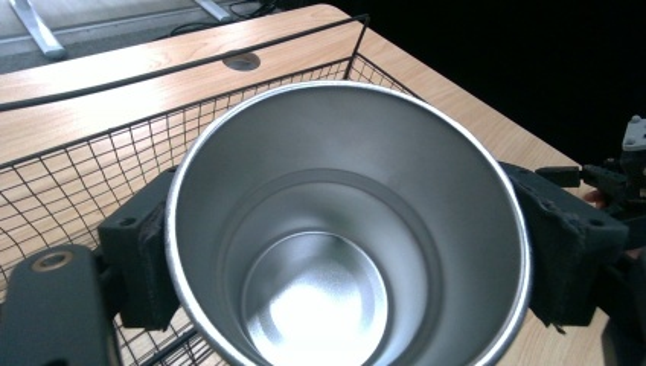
Query: Which of the cup @ (346, 229) or the spot at pixel (470, 105) is the shorter distance from the camera?
Result: the cup @ (346, 229)
Query: How far off is the spot at pixel (476, 84) from whoever took this picture?
Result: about 30 inches
Query: Which sits in front relative to the camera, the spot at pixel (8, 252) or the spot at pixel (224, 214)?
Result: the spot at pixel (224, 214)
Query: camera to the spot at pixel (447, 130) distance pls
Result: about 3 inches
